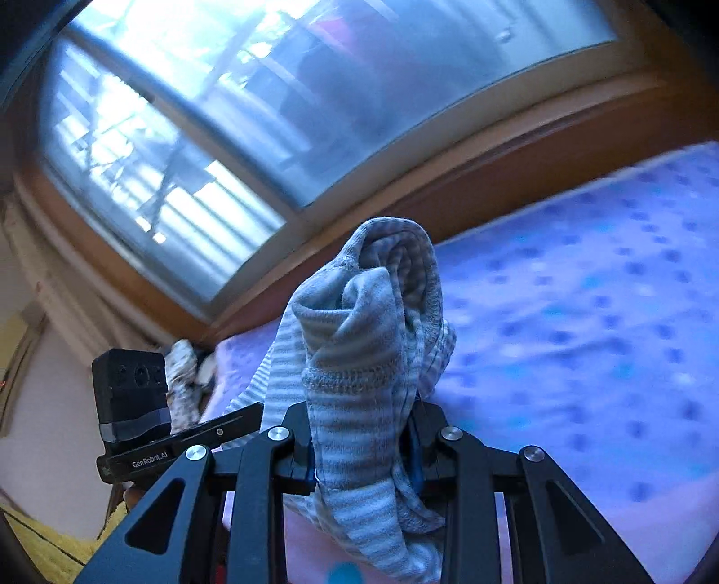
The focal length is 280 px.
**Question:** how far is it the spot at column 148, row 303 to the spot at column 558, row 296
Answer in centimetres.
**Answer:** 113.7 centimeters

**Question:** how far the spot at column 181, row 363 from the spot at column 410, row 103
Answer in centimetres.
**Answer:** 94.1 centimeters

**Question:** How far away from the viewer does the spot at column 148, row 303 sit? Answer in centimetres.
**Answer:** 81.2 centimeters

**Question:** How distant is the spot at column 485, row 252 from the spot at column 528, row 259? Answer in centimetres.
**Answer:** 5.1 centimeters

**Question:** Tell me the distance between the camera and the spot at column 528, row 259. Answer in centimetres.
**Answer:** 21.0 centimeters

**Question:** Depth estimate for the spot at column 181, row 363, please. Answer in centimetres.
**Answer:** 77.2 centimeters

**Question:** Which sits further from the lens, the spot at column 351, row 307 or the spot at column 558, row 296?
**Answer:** the spot at column 558, row 296

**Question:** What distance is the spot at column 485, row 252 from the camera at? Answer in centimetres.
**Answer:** 25.4 centimeters

